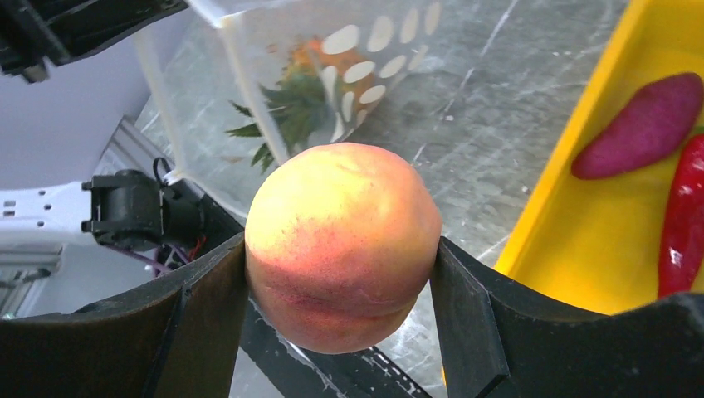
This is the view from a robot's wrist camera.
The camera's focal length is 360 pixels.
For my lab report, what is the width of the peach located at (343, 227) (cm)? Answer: 6.4cm
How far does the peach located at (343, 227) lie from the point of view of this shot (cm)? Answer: 10.9cm
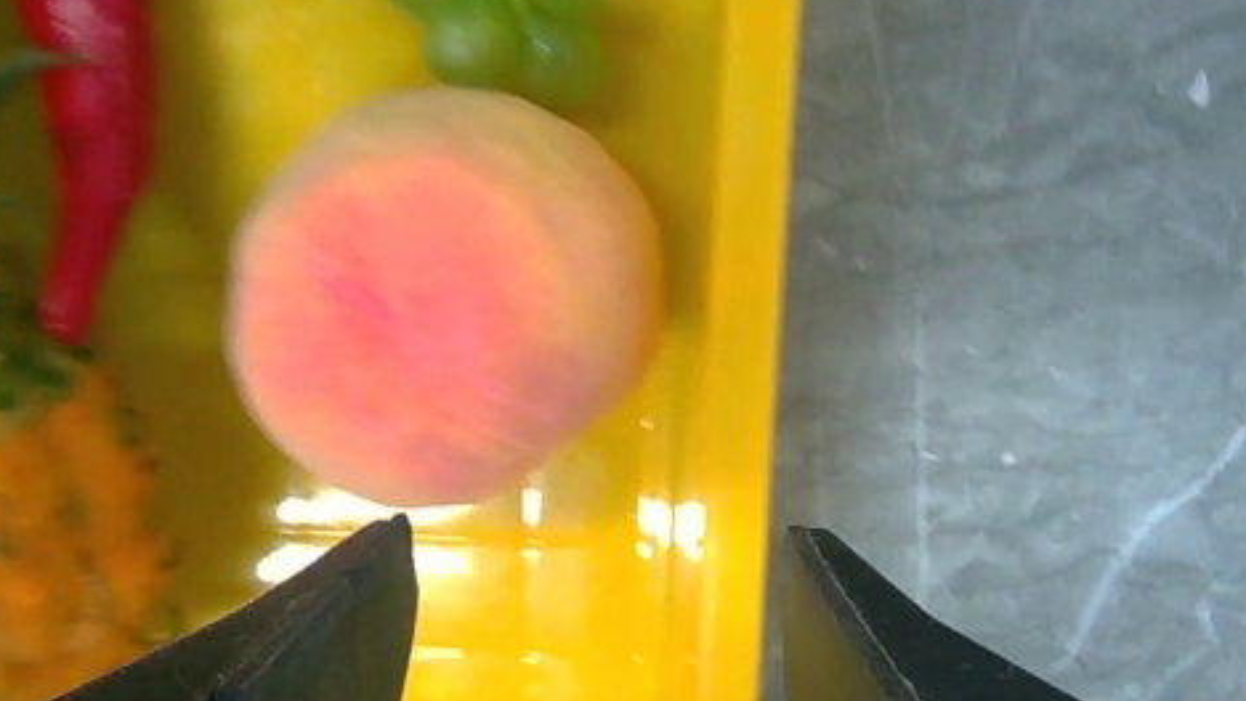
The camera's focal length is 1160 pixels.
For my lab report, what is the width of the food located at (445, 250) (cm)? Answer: 7.2cm
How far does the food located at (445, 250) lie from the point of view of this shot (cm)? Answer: 18.0cm
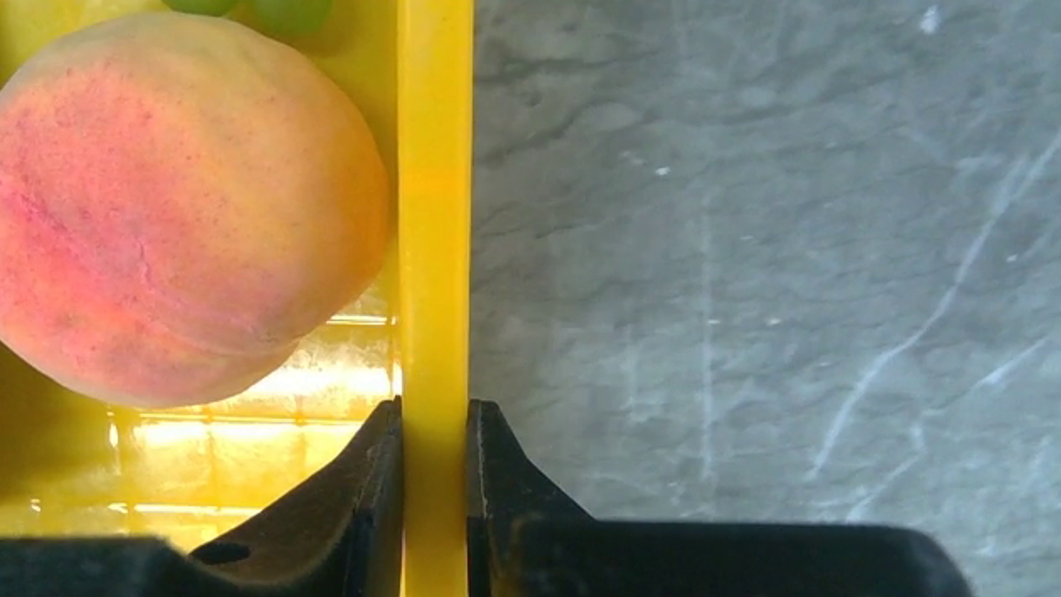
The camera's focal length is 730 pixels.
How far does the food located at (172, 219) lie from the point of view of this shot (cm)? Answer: 12.0cm
